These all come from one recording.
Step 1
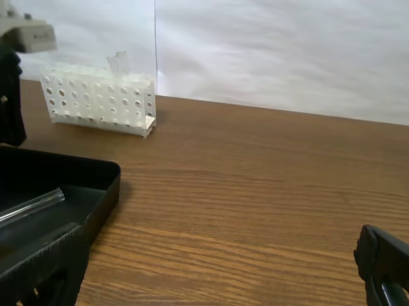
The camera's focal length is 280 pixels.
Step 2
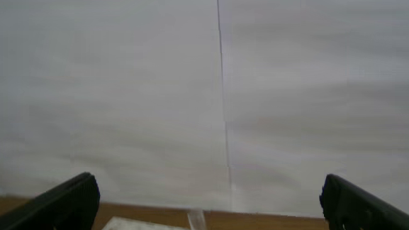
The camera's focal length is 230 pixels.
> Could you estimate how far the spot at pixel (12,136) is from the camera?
50.5 cm
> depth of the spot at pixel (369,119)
32.3 cm
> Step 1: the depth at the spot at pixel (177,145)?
48.0 cm
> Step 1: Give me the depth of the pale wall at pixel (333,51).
54.8 cm
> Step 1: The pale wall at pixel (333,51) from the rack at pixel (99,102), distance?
45.8 cm
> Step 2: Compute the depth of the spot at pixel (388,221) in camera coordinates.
6.2 cm
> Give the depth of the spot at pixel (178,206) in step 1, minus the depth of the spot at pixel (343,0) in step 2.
7.2 cm
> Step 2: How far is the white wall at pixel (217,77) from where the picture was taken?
35.6 cm
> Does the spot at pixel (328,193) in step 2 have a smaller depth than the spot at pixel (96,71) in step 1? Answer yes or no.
yes
